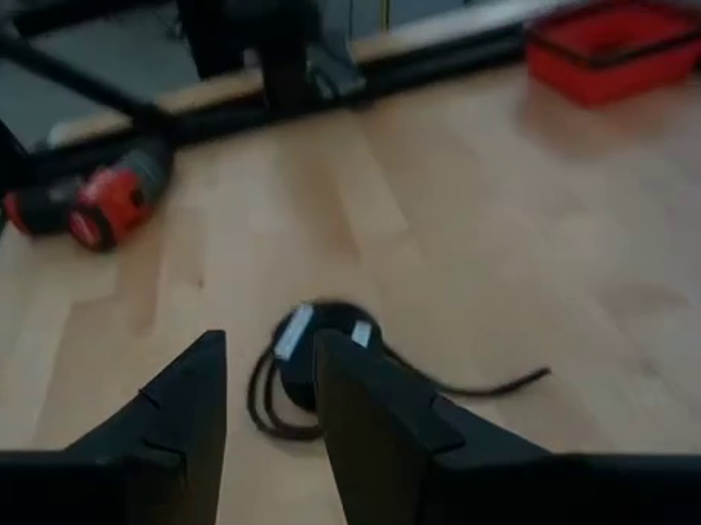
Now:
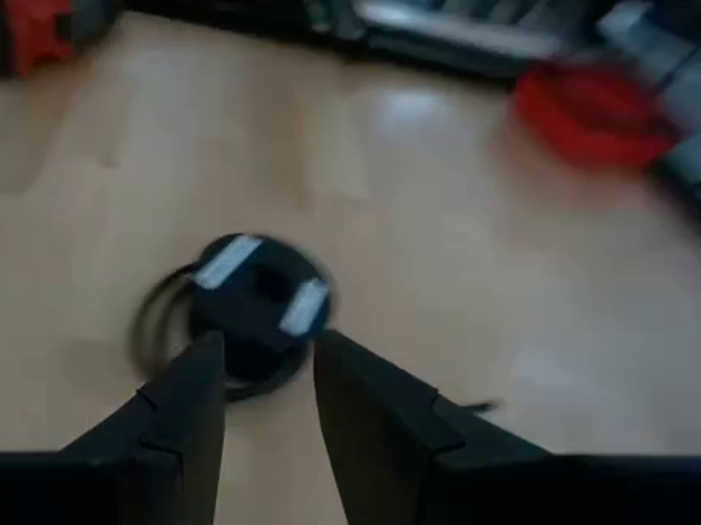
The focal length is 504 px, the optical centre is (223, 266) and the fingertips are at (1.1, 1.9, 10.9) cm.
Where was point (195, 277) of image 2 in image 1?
[274, 355]
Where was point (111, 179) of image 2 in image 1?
[206, 296]
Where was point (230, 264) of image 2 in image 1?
[295, 335]
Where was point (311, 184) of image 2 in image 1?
[354, 235]
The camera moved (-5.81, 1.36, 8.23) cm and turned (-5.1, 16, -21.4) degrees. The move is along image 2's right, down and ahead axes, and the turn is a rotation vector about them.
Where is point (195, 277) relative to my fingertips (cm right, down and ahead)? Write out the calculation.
Same point in image 1: (274, 355)
Lens distortion: small
With the camera's turn undone = (274, 355) rotated by (5.1, -16, 21.4) degrees = (107, 298)
Shift in x = 107 - 195 = -88 px
Pixels from centre = 107 - 223 = -116 px
Depth = (focal length × move right - pixels from centre × move ahead) / shift = (504 × (-5.81) - (-116) × 8.23) / (-88) = (-2928.24 - (-954.68)) / (-88) = -1973.56 / (-88) = 22.4 cm
Right of the camera = (x - centre x) × depth / focal length = (195 - 223) × 22.4 / 504 = -1.2 cm
Down from the camera = (y - centre y) × depth / focal length = (277 - 266) × 22.4 / 504 = 0.5 cm
Offset = (right, down, depth) - fingertips = (-1.2, 0.5, 22.4) - (1.1, 1.9, 10.9) = (-2.3, -1.4, 11.5) cm
Between the fingers? no
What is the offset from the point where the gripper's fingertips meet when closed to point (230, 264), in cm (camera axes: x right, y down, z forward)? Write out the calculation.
Same point in image 1: (295, 335)
Lens distortion: small
With the camera's turn undone = (295, 335) rotated by (5.1, -16, 21.4) degrees = (135, 286)
Shift in x = 135 - 230 = -95 px
Pixels from centre = 135 - 223 = -88 px
Depth = (focal length × move right - pixels from centre × move ahead) / shift = (504 × (-5.81) - (-88) × 8.23) / (-95) = (-2928.24 - (-724.24)) / (-95) = -2204 / (-95) = 23.2 cm
Right of the camera = (x - centre x) × depth / focal length = (230 - 223) × 23.2 / 504 = 0.3 cm
Down from the camera = (y - centre y) × depth / focal length = (264 - 266) × 23.2 / 504 = -0.1 cm
Offset = (right, down, depth) - fingertips = (0.3, -0.1, 23.2) - (1.1, 1.9, 10.9) = (-0.8, -2.0, 12.3) cm
Between the fingers? no
